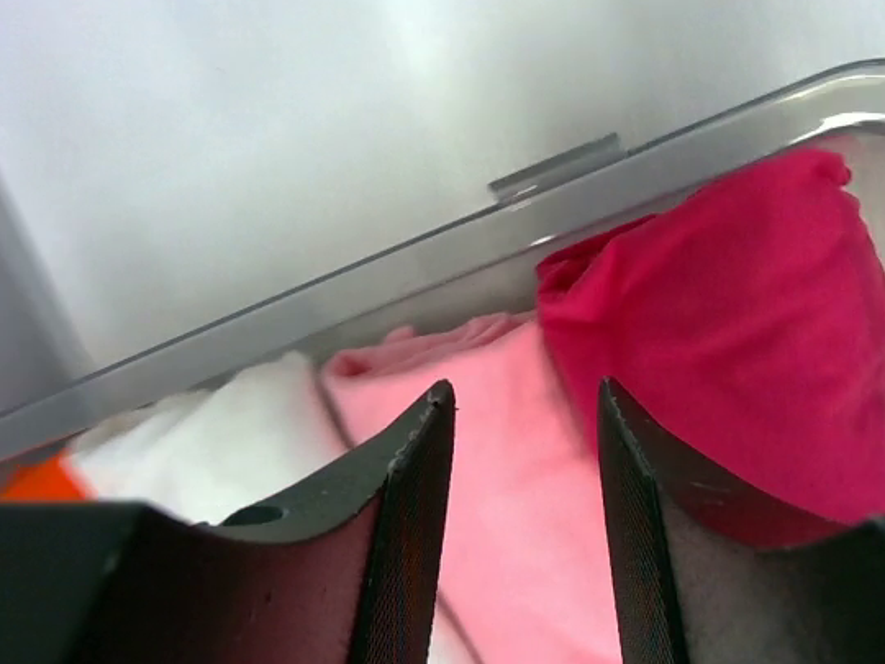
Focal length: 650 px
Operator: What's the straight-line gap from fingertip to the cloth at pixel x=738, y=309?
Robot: 7.8 centimetres from the fingertips.
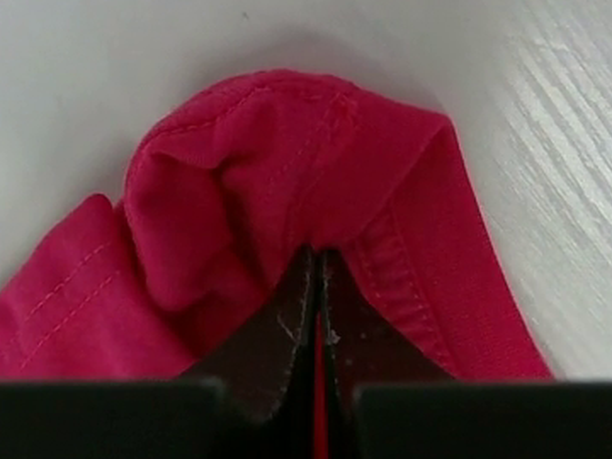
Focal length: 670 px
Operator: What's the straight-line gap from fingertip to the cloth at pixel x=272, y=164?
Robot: 2.5 centimetres from the fingertips.
